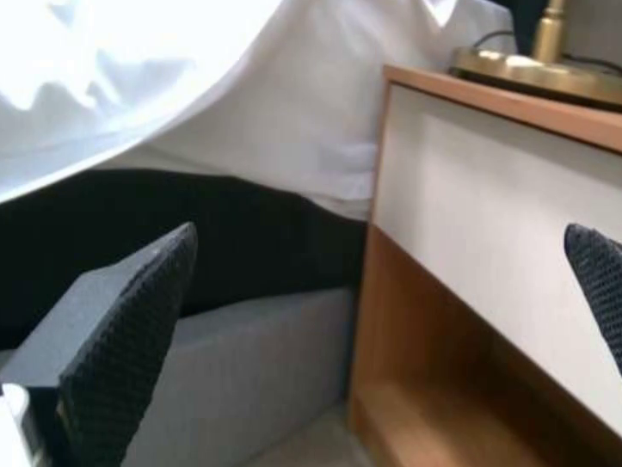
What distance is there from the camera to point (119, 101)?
0.304 metres

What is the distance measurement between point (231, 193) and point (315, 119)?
10.5 centimetres

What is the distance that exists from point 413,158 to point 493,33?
0.590ft

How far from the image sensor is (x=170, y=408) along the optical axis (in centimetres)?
48.2

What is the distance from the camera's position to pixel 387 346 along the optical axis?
60.6 centimetres

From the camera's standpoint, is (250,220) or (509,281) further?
(250,220)

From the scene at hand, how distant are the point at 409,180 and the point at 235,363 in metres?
0.261

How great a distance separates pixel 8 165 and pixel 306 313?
13.50 inches

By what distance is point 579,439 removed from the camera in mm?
570

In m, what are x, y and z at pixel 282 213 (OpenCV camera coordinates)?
(-0.031, -0.017, 0.482)

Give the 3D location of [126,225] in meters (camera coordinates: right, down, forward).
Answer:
(-0.173, -0.006, 0.409)

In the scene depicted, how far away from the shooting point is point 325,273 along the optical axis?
21.75 inches

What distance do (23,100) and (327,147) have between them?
0.885 feet

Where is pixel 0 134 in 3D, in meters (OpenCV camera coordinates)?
(-0.204, -0.049, 0.291)

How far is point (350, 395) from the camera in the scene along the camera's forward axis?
617 millimetres

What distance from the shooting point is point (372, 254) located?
0.545m

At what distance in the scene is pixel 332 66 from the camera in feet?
1.432

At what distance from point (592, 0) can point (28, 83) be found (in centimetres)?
59.1

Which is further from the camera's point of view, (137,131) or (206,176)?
(206,176)

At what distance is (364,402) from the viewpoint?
591 mm

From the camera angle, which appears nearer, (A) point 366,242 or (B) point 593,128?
(B) point 593,128
